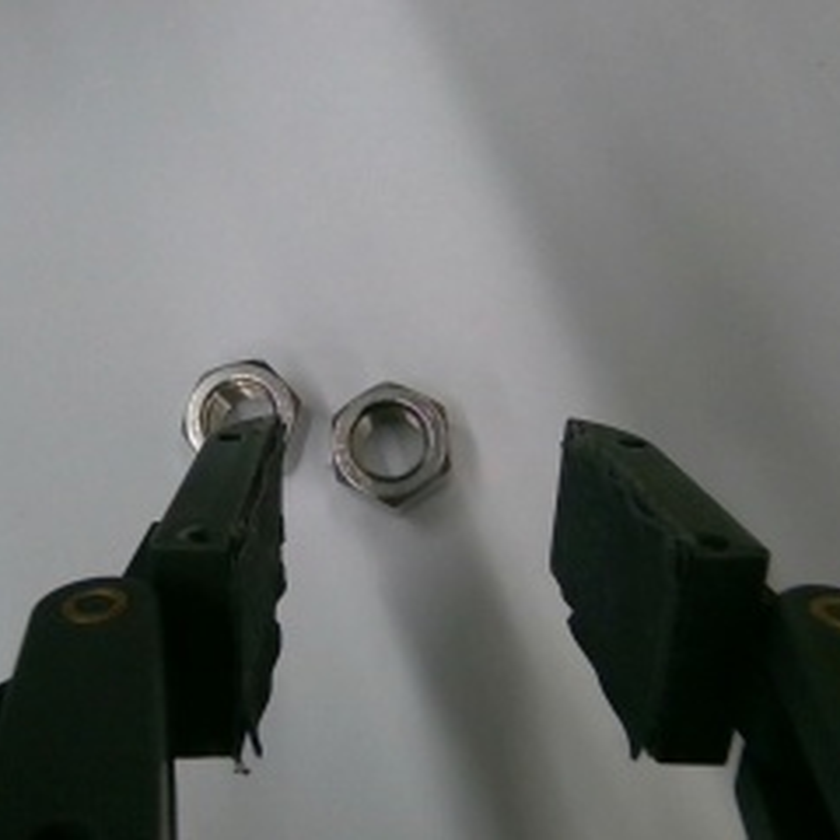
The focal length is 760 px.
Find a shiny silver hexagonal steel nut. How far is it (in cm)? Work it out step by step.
Position in the image: (390, 404)
Edges: (392, 383), (392, 505)
Size in pixels = 505 − 383 = 122 px
Real size ≈ 2.3 cm
Distance from the camera = focal length × real size / size in pixels = 760 × 2.3 / 122 = 14.3 cm
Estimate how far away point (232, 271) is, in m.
0.164
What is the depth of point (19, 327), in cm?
16.8
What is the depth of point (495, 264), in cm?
15.6
